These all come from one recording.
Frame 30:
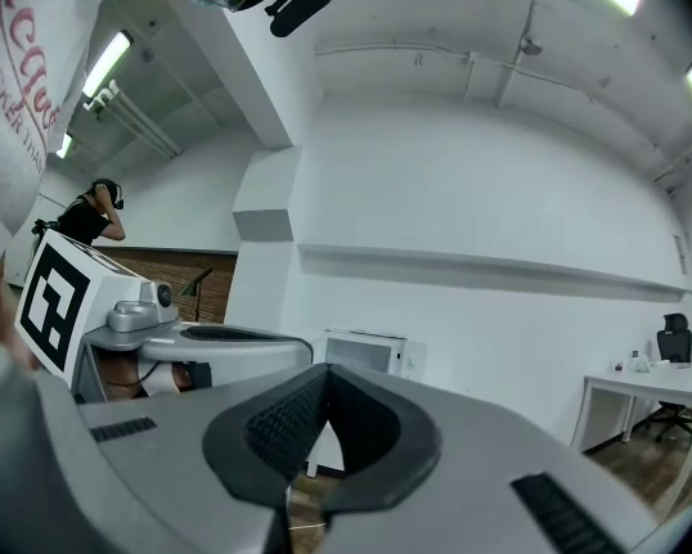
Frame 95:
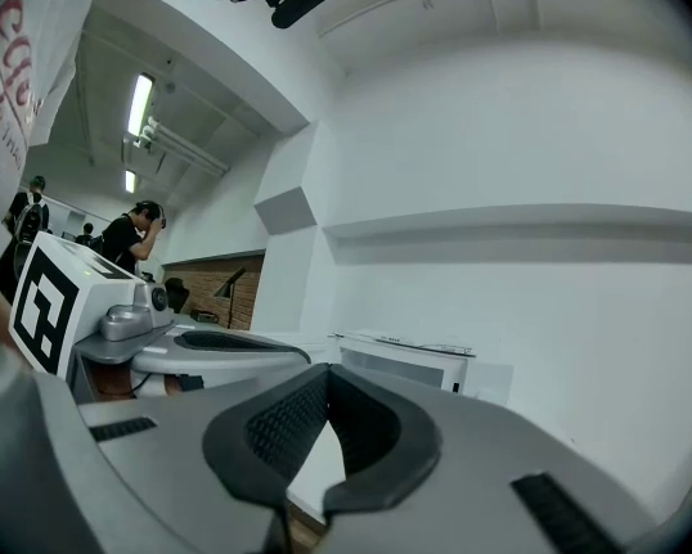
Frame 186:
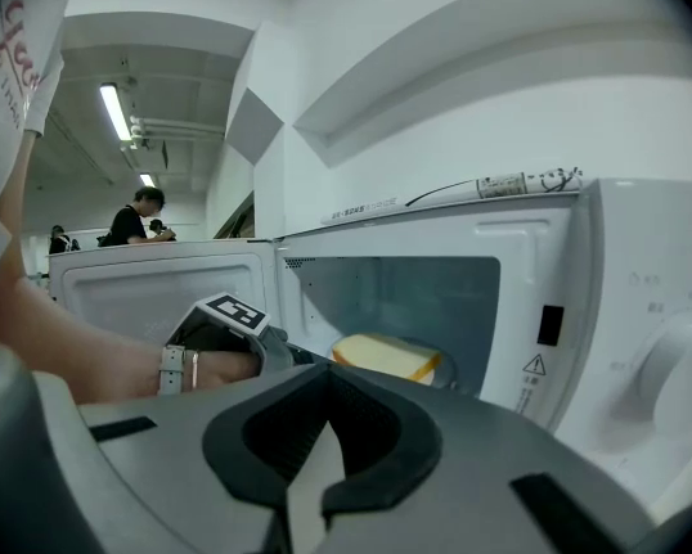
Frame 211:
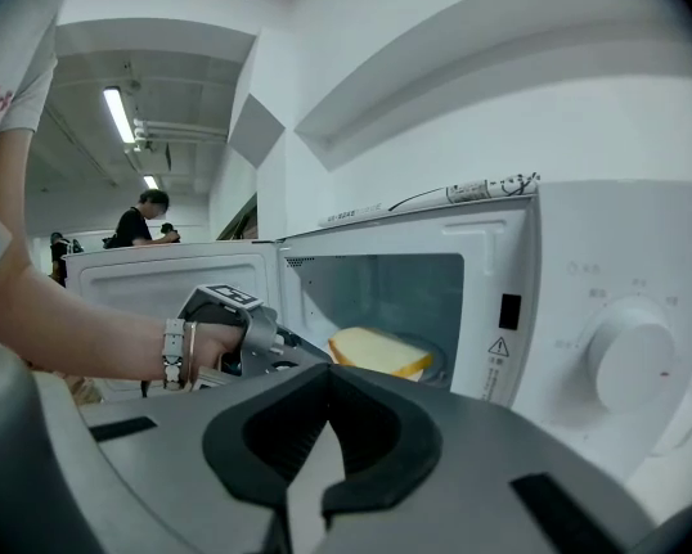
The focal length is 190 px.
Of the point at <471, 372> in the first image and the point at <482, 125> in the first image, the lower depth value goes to the point at <471, 372> in the first image.
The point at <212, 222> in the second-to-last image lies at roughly 295.8 centimetres from the camera.
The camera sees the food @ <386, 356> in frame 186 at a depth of 25.2 centimetres.
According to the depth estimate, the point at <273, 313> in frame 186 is 30.4 centimetres from the camera.
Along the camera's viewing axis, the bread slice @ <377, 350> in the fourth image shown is 27.2 centimetres out.
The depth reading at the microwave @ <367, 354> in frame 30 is 101.5 centimetres.
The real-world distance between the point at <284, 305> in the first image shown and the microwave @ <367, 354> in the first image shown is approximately 52.7 centimetres.
